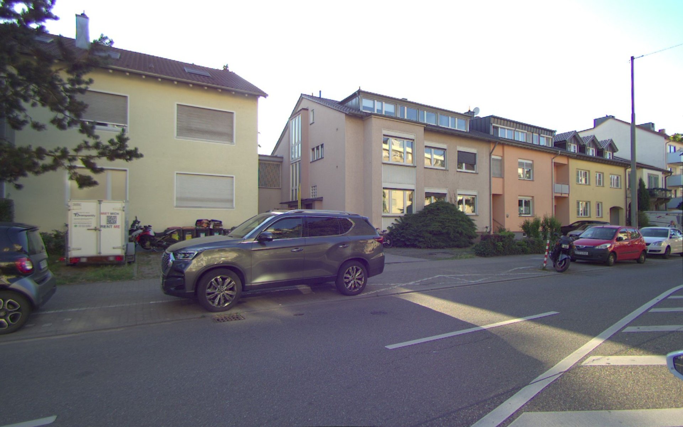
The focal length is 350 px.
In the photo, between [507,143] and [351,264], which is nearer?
[351,264]

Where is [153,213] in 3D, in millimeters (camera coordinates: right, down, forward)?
(-8685, -118, 15920)

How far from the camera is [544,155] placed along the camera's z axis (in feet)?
103

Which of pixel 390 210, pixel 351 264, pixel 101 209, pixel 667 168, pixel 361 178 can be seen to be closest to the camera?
pixel 351 264

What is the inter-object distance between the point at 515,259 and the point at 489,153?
617 inches

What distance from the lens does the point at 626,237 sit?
1445cm

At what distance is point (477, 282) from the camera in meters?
9.27

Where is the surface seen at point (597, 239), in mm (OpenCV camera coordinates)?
(10000, 889, 13820)

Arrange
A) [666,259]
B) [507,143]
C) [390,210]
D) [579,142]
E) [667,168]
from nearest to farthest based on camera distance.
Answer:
[666,259] → [390,210] → [507,143] → [579,142] → [667,168]

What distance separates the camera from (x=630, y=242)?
47.6 feet

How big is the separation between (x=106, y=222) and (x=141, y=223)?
429 centimetres

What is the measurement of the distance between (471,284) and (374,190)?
41.3 feet

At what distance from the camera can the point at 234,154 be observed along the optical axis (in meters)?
17.8

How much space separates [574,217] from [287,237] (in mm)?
35905

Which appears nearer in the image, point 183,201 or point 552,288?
point 552,288

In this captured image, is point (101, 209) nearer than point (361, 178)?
Yes

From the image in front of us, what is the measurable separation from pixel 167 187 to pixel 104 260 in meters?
5.41

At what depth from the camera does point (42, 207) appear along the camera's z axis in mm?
13960

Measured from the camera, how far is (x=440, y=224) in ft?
68.0

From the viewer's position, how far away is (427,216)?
836 inches

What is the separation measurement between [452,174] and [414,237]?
25.2 feet

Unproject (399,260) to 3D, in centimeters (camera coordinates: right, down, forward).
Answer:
(213, 163, 1347)

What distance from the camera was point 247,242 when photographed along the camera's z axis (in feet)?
21.6
